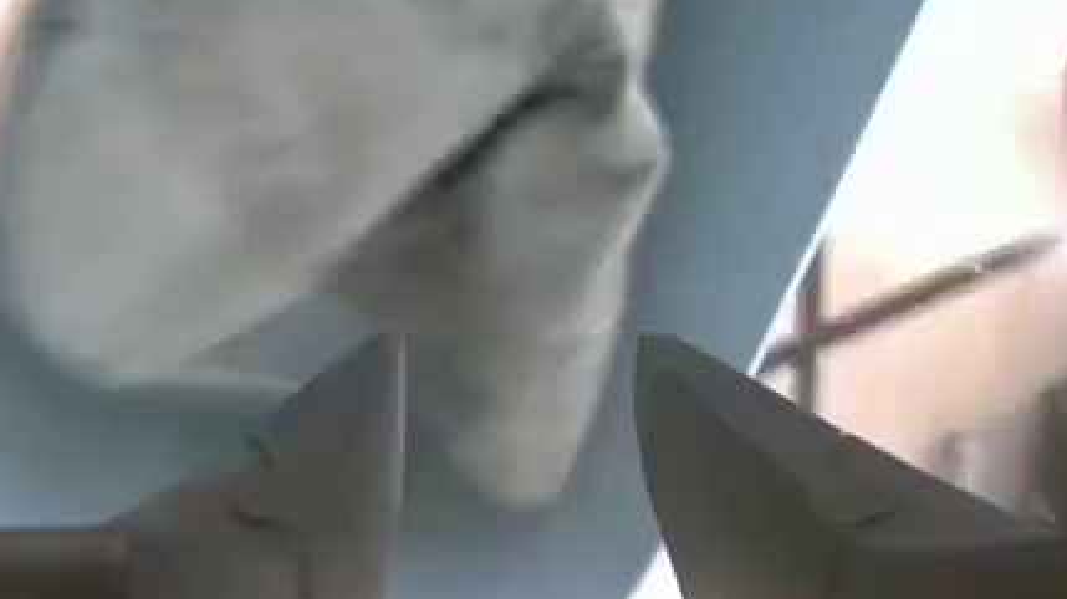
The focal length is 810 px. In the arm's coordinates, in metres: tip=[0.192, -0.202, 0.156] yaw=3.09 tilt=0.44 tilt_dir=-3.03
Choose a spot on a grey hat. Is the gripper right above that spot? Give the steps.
Grey hat: at (337, 150)
Going straight down, the gripper lands at: (360, 228)
Gap right in the image ≈ -0.005 m
Gap up in the image ≈ 0.017 m
Image right, in the arm's axes = (cos(yaw), sin(yaw)) = (cos(3.09), sin(3.09)) = (-0.999, 0.052)
Image up, in the arm's axes = (-sin(yaw), cos(yaw)) = (-0.052, -0.999)
Move = gap right · image right + gap up · image up = -0.005 · (-0.999, 0.052) + 0.017 · (-0.052, -0.999) = (0.004, -0.017) m
New position = tip + move = (0.192, -0.202) + (0.004, -0.017) = (0.196, -0.219) m
Distance to move = √(0.004² + (-0.017)²) = 0.017 m
Lined up (within 0.02 m)? 0.017 < 0.02, so yes
